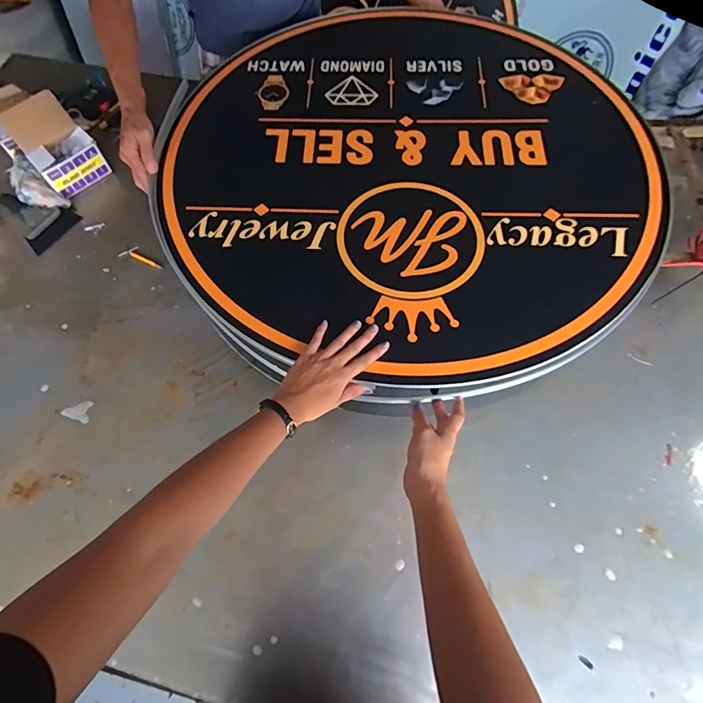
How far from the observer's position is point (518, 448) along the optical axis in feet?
2.367

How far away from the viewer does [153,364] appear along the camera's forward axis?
0.770m

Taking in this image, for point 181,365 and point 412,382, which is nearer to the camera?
point 412,382

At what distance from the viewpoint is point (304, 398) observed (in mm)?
555

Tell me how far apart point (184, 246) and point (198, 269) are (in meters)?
0.058

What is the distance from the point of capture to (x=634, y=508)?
2.285 feet

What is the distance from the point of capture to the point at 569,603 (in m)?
0.641

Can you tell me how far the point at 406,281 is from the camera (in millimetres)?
672

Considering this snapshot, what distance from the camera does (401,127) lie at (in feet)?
2.667

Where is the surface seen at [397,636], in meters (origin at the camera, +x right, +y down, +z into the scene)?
(0.064, 0.407, 0.606)

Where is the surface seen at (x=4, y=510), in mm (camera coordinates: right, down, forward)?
(-573, 263, 655)

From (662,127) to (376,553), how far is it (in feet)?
3.455

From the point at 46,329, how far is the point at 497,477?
2.881 ft

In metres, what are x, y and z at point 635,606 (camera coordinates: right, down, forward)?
(0.408, 0.369, 0.642)

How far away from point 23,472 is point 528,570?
2.733ft

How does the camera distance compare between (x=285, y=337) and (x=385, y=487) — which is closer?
(x=285, y=337)

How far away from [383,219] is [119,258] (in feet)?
1.847

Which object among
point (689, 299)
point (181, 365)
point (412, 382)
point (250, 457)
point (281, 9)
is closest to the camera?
point (250, 457)

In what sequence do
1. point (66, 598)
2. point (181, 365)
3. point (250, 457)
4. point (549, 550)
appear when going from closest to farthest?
point (66, 598) < point (250, 457) < point (549, 550) < point (181, 365)

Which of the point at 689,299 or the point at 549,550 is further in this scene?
the point at 689,299

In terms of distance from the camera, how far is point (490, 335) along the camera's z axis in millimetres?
631

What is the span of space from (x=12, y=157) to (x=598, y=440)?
1332mm

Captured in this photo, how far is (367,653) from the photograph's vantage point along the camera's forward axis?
0.600 meters
